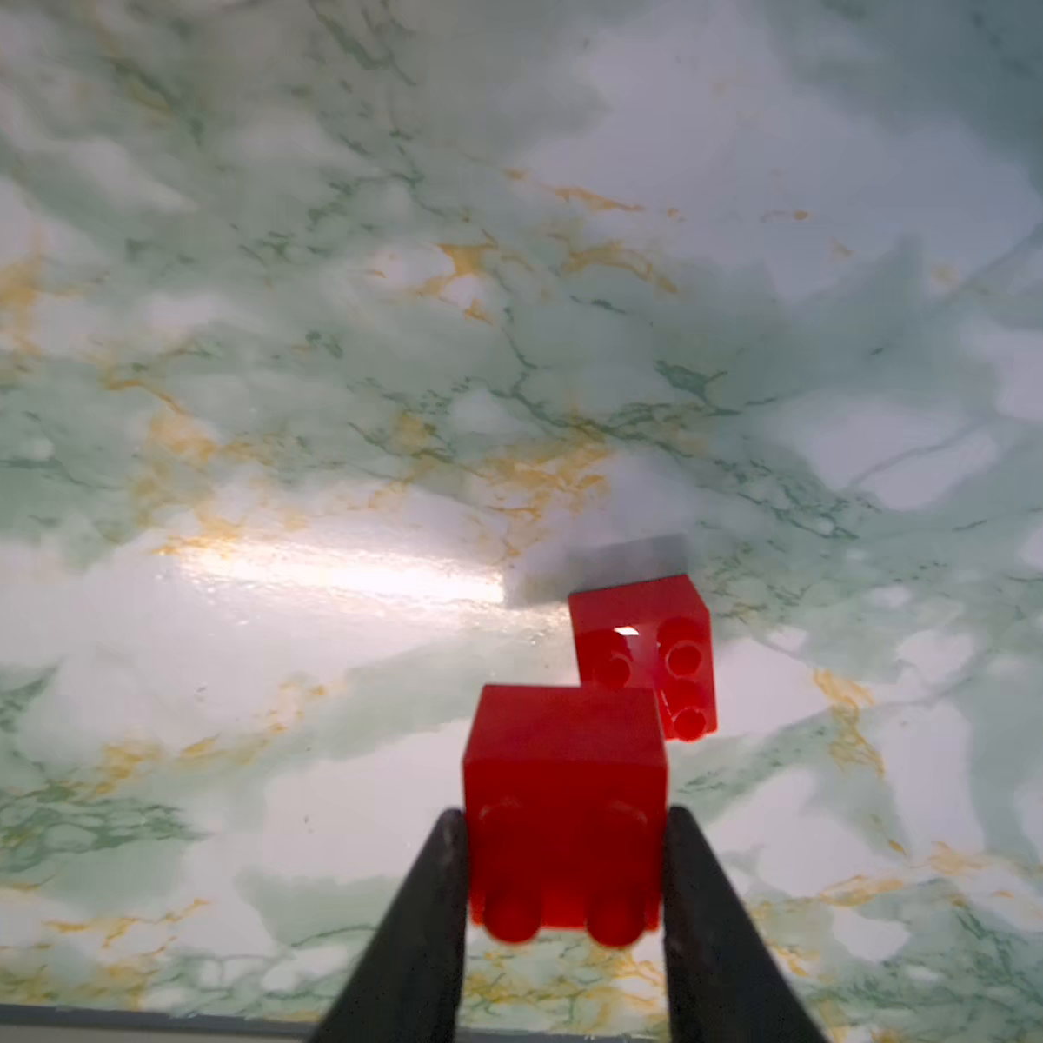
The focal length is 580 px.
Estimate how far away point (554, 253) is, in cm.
12.6
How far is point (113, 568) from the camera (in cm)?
14.0
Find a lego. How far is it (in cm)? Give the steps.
Position in the image: (562, 762)
Edges: (466, 814), (665, 817)
Size in the image = sqrt((665 - 466)^2 + (817 - 814)^2) = 199 px
Actual size: about 2.9 cm
Depth = focal length * actual size / size in the image = 580 * 2.9 / 199 = 8.5 cm
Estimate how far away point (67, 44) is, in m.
0.111
